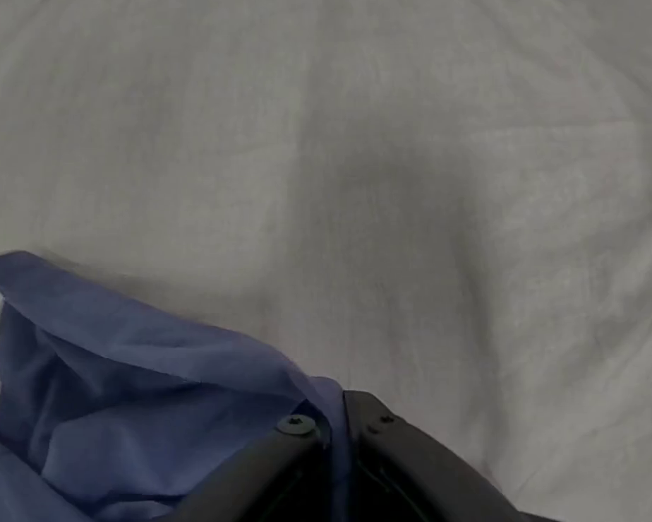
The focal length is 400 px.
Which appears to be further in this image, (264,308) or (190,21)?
(190,21)

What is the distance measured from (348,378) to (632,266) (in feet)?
0.511

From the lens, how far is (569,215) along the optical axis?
17.9 cm

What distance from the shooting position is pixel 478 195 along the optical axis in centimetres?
18.5

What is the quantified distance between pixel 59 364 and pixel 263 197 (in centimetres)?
13.1

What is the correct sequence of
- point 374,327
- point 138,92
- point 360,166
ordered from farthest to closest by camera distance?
1. point 138,92
2. point 360,166
3. point 374,327

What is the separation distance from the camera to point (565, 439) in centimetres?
15.0

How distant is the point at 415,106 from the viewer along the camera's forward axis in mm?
202

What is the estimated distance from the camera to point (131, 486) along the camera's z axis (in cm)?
14.9

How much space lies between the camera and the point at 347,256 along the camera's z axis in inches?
7.08

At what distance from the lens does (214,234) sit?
18.5cm

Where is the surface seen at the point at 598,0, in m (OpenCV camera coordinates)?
(0.224, -0.210, 0.230)

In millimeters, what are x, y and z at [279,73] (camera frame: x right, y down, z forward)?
(-28, -108, 214)

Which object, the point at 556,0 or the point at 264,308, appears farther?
the point at 556,0

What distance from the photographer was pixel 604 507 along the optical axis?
0.137m

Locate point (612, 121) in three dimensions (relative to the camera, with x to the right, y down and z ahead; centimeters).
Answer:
(17.4, -8.1, 19.2)

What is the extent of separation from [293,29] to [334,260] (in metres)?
0.155

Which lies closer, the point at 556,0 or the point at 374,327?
the point at 374,327

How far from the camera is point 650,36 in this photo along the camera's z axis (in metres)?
0.216

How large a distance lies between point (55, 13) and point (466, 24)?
343mm

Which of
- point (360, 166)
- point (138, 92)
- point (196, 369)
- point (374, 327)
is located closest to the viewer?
point (196, 369)

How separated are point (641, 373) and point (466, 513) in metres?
0.164

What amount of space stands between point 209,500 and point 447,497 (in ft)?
0.139
